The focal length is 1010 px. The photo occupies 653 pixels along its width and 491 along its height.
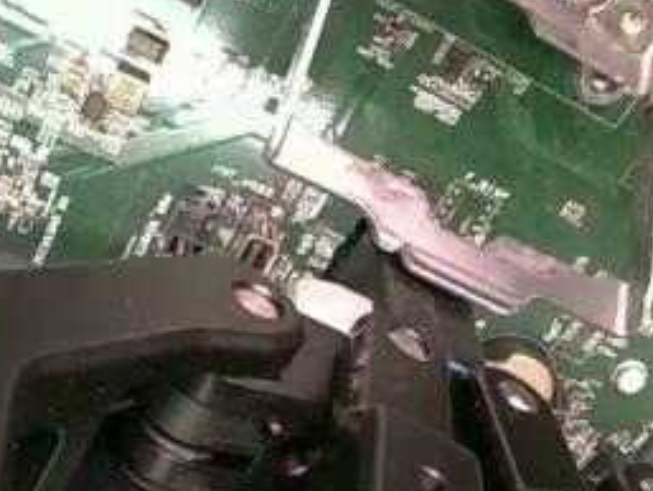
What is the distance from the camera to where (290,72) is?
17.9 centimetres

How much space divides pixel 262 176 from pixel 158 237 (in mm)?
26

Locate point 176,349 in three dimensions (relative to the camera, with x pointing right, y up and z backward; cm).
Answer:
(-1.5, -1.0, -10.0)

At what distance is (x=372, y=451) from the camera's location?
9.2 centimetres

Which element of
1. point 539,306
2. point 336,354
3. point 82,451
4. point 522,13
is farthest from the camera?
point 539,306

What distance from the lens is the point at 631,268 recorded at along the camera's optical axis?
203 mm

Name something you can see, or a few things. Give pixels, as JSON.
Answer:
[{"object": "cpu cover", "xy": [463, 225]}]

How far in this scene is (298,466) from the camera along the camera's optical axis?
0.371 feet

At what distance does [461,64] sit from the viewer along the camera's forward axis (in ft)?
0.617

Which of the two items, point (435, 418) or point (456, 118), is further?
point (456, 118)

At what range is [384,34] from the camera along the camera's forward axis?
0.186 metres

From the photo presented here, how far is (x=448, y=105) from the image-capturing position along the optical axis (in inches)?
7.56

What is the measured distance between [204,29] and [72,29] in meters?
0.024

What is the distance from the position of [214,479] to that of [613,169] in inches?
4.71

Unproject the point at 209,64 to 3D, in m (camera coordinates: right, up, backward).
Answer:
(-0.021, 0.033, -0.189)

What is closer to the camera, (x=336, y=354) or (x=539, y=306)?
(x=336, y=354)

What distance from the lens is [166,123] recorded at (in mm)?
195

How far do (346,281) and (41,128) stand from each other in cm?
7.4
